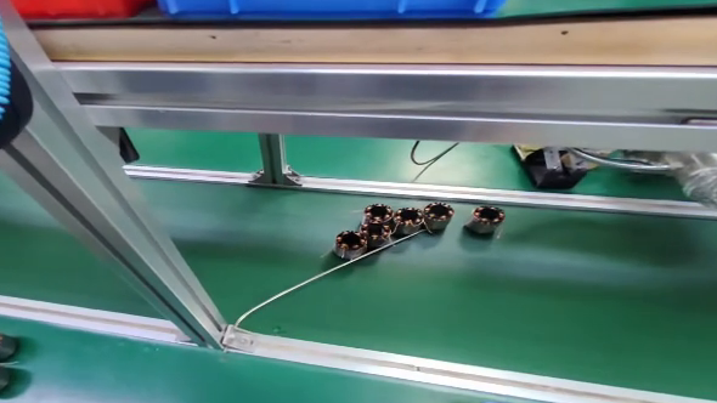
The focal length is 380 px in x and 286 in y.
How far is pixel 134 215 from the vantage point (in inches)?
9.06

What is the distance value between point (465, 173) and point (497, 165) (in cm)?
6.1

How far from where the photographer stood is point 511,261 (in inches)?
27.87

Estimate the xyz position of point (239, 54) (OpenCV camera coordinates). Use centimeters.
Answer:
(-4.9, -7.8, 15.8)

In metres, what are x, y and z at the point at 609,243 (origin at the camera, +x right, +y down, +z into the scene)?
(0.409, 0.100, 0.756)

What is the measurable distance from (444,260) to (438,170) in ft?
0.967

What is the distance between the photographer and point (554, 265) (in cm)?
71.1

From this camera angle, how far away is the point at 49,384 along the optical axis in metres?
0.424

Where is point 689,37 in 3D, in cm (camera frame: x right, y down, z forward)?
(10.0, -6.6, 15.8)

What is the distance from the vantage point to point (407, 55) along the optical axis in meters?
0.158

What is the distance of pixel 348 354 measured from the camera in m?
0.514

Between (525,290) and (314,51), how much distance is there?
64.7 centimetres

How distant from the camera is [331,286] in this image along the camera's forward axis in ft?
1.990

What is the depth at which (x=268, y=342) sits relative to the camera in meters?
0.510

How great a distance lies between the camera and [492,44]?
0.156 metres
